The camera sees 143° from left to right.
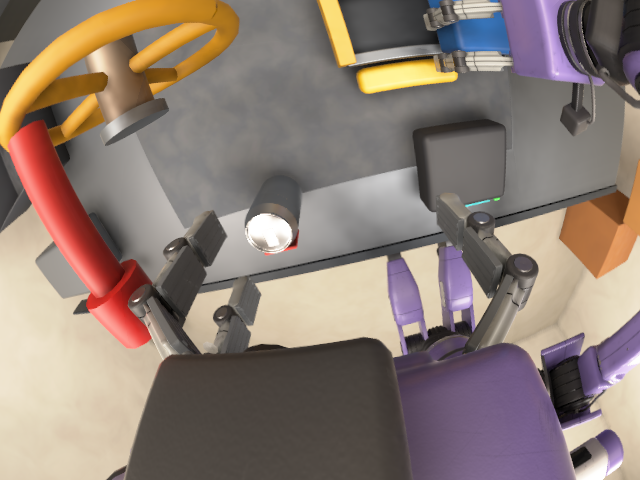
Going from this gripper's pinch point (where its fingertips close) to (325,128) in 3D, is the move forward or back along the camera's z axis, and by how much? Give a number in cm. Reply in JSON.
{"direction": "forward", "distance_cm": 17.8}

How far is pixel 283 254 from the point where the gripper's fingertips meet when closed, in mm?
316

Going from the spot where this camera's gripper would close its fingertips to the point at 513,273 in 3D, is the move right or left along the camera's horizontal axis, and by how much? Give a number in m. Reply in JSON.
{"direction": "right", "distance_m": 0.065}

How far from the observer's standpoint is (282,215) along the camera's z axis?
11.18 inches

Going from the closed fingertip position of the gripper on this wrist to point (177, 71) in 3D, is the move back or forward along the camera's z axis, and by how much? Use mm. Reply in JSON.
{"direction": "forward", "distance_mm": 41}

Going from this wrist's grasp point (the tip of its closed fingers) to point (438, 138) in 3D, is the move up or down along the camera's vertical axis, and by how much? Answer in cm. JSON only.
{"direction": "up", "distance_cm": 12.6}

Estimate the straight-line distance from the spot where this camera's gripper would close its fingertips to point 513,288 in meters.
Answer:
0.104

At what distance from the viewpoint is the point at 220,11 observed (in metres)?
0.098

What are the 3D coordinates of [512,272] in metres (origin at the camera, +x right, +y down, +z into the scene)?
(0.074, 0.012, 0.078)

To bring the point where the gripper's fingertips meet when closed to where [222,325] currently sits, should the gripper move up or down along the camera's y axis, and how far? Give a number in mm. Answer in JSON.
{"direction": "down", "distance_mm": 55}

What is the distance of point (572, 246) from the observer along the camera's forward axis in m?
1.238

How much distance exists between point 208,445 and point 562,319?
3676 mm

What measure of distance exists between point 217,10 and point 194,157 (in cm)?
29.0

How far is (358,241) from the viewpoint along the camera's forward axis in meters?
0.443

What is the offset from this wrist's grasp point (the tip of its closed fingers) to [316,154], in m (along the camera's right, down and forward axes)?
(-0.013, -0.119, 0.200)

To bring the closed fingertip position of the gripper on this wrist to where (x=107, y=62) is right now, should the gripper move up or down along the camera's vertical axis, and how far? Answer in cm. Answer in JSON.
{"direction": "up", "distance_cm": 12.0}

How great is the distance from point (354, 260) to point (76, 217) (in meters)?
0.419

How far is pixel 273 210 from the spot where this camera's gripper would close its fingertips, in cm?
14.4

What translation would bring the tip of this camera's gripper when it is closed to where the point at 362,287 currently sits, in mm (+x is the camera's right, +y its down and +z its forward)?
(267, 312, 1470)

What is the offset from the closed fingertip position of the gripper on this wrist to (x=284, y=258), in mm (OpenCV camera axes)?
(-73, 38, 311)
